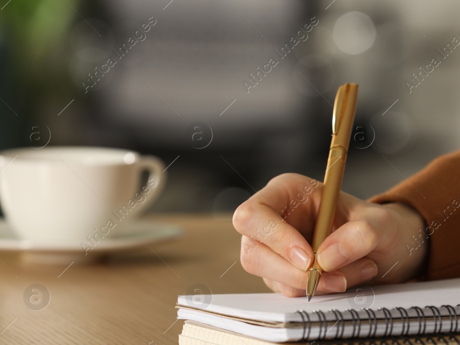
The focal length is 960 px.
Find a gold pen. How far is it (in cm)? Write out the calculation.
Pixel: (332, 174)
Edges: (309, 300), (350, 84)
Size in the image = sqrt((350 - 309)^2 + (300 - 84)^2) = 220 px
Real size: about 12.2 cm
Depth = focal length * real size / size in the image = 960 * 12.2 / 220 = 53.2 cm
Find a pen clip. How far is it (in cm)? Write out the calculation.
Pixel: (339, 107)
Edges: (333, 133), (346, 82)
Size in the image = sqrt((346 - 333)^2 + (133 - 82)^2) = 53 px
Real size: about 3.0 cm
Depth = focal length * real size / size in the image = 960 * 3.0 / 53 = 54.3 cm
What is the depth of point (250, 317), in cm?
45.1
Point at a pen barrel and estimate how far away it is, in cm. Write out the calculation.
Pixel: (330, 194)
Edges: (315, 249), (340, 146)
Size in the image = sqrt((340 - 315)^2 + (249 - 146)^2) = 106 px
Real size: about 5.9 cm
Depth = focal length * real size / size in the image = 960 * 5.9 / 106 = 53.4 cm
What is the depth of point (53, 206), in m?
0.731
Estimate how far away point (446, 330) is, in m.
0.456
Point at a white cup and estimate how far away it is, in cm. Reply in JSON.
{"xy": [72, 191], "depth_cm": 73.1}
